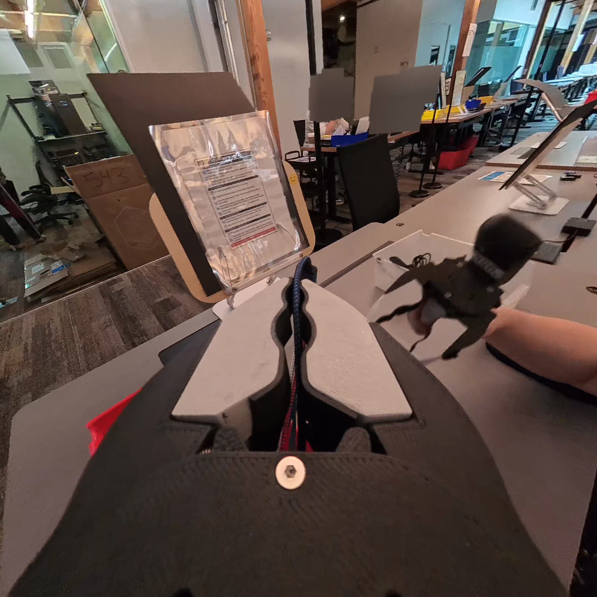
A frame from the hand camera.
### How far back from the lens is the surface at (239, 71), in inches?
154.3 in

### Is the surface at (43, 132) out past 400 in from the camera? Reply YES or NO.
NO

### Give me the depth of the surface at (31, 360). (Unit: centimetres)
168.3 cm

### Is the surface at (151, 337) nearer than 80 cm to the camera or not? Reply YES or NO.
NO

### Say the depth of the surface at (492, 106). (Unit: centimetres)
407.2 cm

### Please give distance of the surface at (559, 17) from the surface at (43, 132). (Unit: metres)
9.399 m

